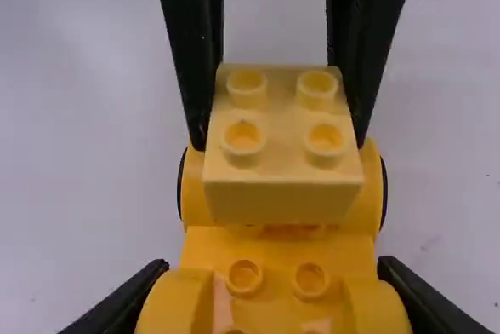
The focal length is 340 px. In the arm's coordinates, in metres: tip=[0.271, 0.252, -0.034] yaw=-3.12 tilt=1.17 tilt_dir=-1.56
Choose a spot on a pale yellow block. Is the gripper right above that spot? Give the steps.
Pale yellow block: pixel (284, 198)
Spot straight below the gripper: (275, 277)
Offset right in the image ≈ 0.002 m
Offset up in the image ≈ 0.003 m
Image right, in the arm's axes = (cos(yaw), sin(yaw)) = (cos(-3.12), sin(-3.12)) = (-1.000, -0.022)
Image up, in the arm's axes = (-sin(yaw), cos(yaw)) = (0.022, -1.000)
Move = offset right * image right + offset up * image up = 0.002 * (-1.000, -0.022) + 0.003 * (0.022, -1.000) = (-0.002, -0.003) m
New position = tip + move = (0.271, 0.252) + (-0.002, -0.003) = (0.269, 0.249) m
Distance to move = sqrt((-0.002)^2 + (-0.003)^2) = 0.004 m
Lined up (within 0.02 m)? 0.004 < 0.02, so yes
